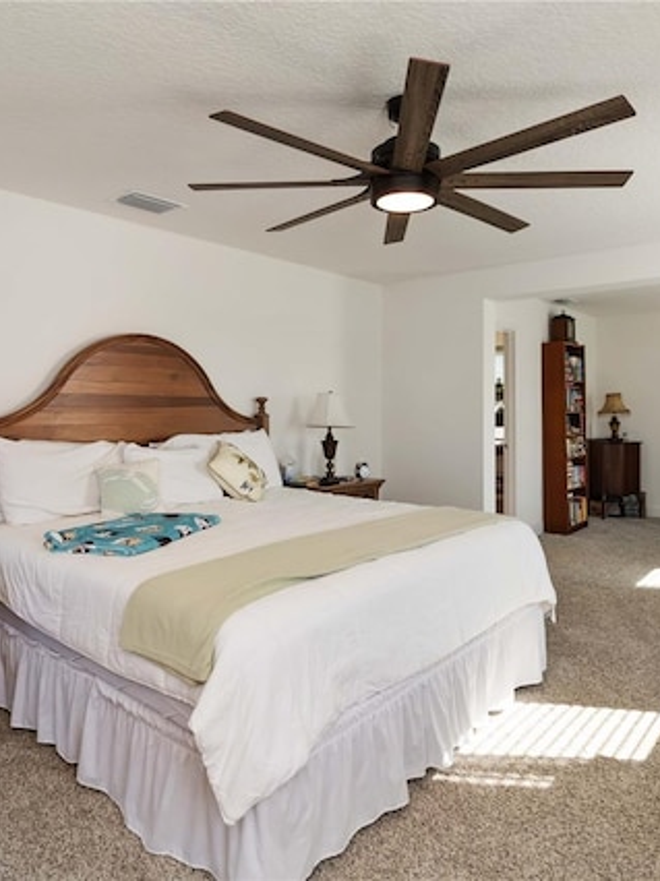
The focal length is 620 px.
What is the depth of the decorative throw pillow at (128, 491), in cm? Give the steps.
Opposite edges: (97, 489), (160, 489)
Real span: about 30.5 cm
Apparent span = 160 - 97 = 63 px
Distance = focal length * real span / apparent span = 620 * 30.5 / 63 = 300.2 cm
